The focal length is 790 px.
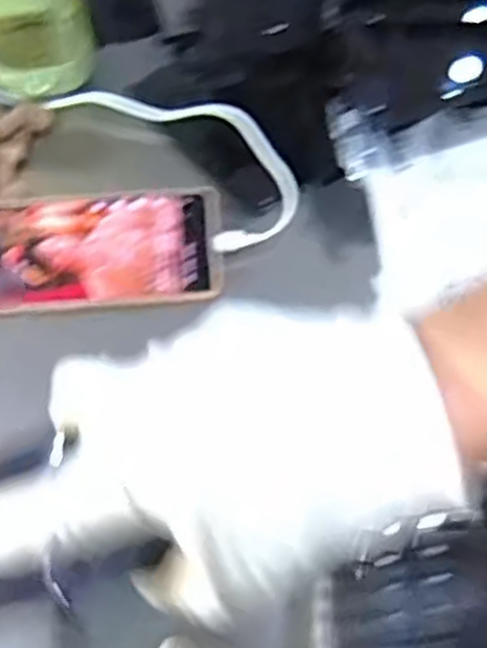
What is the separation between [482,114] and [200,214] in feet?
0.698

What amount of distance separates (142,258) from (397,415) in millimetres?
290

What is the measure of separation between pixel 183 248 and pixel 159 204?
0.121 ft

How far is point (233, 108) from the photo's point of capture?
0.546 m

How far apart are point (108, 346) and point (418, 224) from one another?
23.5 cm

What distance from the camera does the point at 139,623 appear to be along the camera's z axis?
0.267 meters

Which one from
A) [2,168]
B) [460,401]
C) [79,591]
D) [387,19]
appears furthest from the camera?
[2,168]

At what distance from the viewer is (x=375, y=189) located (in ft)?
1.822

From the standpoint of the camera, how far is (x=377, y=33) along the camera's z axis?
0.488 metres

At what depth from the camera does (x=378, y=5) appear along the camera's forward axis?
1.557ft

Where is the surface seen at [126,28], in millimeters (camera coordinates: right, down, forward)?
(-114, -288, 756)

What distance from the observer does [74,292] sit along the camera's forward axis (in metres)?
0.503

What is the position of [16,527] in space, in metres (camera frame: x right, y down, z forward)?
(-0.076, 0.068, 0.260)

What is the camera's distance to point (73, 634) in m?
0.260

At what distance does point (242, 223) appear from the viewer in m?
0.522

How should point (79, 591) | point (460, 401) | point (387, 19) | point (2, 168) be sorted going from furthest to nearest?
point (2, 168) → point (387, 19) → point (79, 591) → point (460, 401)

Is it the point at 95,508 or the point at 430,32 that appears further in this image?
the point at 430,32

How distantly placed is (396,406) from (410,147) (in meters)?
0.349

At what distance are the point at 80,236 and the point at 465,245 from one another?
271 millimetres

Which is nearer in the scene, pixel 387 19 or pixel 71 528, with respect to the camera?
pixel 71 528

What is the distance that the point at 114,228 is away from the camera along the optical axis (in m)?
0.512

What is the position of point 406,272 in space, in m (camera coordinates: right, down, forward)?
(0.117, -0.037, 0.575)

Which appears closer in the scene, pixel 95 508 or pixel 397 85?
pixel 95 508
